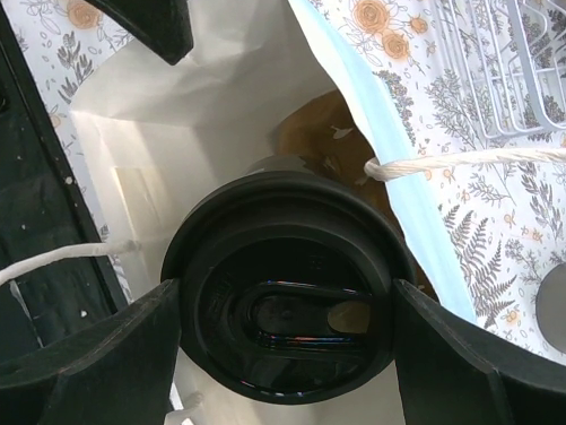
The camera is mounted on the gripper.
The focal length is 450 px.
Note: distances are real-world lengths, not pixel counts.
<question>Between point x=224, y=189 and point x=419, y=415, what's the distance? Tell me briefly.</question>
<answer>About 0.085m apart.</answer>
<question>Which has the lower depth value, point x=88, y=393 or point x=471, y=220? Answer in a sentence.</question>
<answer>Point x=88, y=393 is nearer the lens.</answer>
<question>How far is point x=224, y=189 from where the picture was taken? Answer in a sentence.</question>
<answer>Its depth is about 0.140m.</answer>
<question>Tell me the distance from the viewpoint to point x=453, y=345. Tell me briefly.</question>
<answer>Estimated at 0.089m.</answer>
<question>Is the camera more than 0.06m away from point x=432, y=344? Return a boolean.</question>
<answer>true</answer>
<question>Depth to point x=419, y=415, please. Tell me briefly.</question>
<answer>0.112m or so.</answer>
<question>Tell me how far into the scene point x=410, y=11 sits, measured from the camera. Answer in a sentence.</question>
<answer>I'd estimate 0.489m.</answer>
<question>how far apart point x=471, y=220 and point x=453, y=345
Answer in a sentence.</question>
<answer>It comes to 0.423m.</answer>
